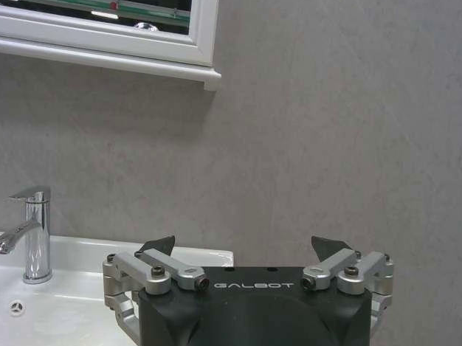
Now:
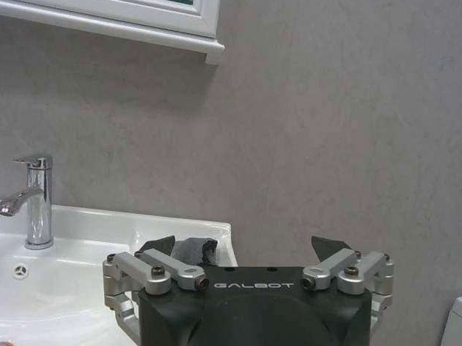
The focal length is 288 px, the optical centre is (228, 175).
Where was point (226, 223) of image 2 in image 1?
[228, 251]
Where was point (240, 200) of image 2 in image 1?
[242, 226]
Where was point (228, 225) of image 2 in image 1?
[231, 253]
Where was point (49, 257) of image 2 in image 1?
[48, 292]
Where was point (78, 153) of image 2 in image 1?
[78, 183]
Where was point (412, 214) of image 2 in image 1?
[424, 237]
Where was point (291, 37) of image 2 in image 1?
[290, 61]
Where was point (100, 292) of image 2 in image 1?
[98, 328]
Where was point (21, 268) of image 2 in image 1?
[18, 304]
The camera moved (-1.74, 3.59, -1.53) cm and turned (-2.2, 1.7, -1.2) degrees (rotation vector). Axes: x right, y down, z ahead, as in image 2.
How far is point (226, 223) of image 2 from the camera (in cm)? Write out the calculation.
Same point in image 1: (228, 251)
Lens distortion: small
Without the rotation = (228, 251) rotated by (2.2, -1.7, 1.2) degrees = (218, 239)
Disparity in y = 239 − 223 = 16 px
Pixels from centre = 239 − 175 = 64 px
Depth = (focal length × move down − pixels from centre × move ahead) / disparity = (288 × 3.59 − 64 × (-1.53)) / 16 = (1033.92 − (-97.92)) / 16 = 1131.84 / 16 = 70.7 cm
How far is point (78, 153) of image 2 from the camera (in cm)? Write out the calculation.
Same point in image 1: (78, 183)
Lens distortion: small
Without the rotation = (78, 183) rotated by (2.2, -1.7, 1.2) degrees = (67, 169)
Disparity in y = 169 − 153 = 16 px
Pixels from centre = 169 − 175 = -6 px
Depth = (focal length × move down − pixels from centre × move ahead) / disparity = (288 × 3.59 − (-6) × (-1.53)) / 16 = (1033.92 − 9.18) / 16 = 1024.74 / 16 = 64.0 cm
